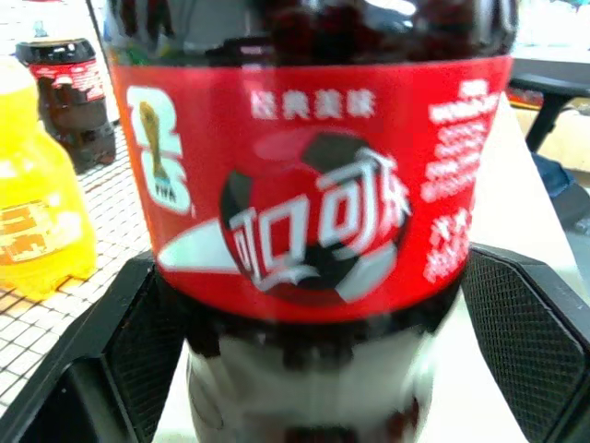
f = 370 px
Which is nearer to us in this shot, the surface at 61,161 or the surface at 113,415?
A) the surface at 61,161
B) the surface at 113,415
B
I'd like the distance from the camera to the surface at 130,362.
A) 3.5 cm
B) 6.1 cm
B
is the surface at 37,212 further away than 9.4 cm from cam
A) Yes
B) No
A
